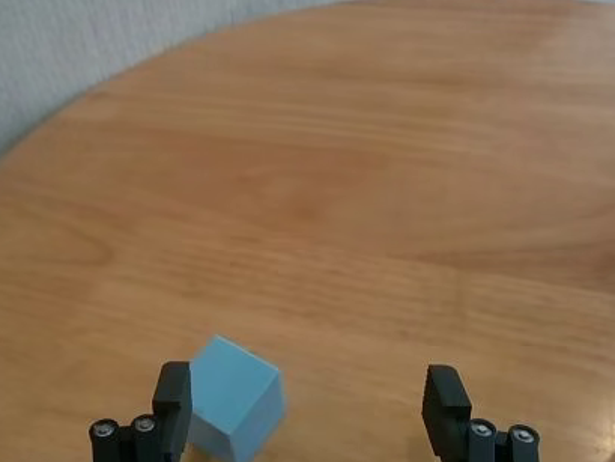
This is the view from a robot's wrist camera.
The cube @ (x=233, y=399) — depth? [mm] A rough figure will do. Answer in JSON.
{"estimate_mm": 200}

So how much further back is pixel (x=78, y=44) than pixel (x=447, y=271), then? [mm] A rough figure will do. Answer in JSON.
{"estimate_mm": 113}

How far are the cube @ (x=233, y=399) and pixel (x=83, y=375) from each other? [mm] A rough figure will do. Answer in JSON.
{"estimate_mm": 82}

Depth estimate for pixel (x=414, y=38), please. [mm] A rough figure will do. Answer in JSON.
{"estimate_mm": 441}

